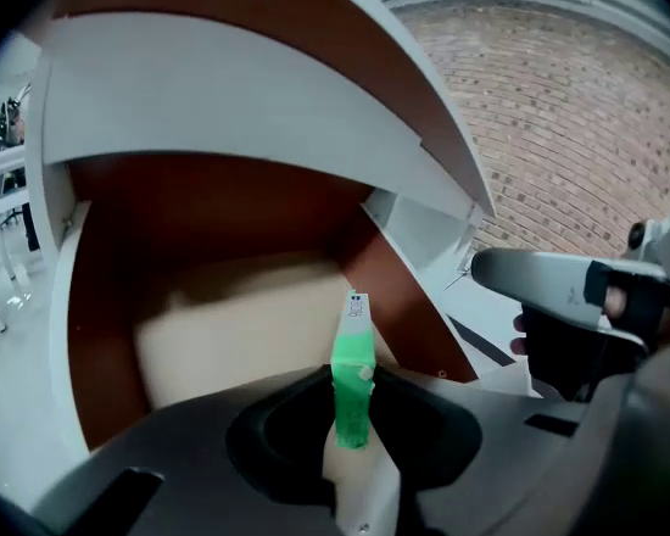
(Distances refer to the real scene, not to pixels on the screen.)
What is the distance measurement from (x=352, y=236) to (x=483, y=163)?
112.6 cm

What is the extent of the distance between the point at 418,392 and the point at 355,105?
0.650 feet

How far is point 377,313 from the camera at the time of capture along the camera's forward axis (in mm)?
261

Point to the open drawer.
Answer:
[100, 324]

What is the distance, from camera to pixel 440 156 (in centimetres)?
21.9

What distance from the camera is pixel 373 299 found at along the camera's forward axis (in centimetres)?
26.2

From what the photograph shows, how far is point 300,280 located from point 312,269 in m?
0.03

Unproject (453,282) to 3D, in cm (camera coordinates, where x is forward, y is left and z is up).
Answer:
(102.7, -74.9, -8.7)

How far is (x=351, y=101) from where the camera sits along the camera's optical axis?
0.377 feet

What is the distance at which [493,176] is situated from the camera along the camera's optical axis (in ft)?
2.52

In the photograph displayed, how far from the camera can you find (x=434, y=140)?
171 millimetres

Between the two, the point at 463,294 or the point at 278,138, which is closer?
the point at 278,138

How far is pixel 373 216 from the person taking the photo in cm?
24.6

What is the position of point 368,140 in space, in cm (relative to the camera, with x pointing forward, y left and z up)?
(14.7, -2.9, 11.6)

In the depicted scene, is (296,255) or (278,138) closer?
(278,138)

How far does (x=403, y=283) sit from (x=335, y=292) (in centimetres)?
10.0

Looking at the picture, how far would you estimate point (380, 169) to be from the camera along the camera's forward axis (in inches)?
7.01

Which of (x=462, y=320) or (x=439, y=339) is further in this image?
(x=462, y=320)
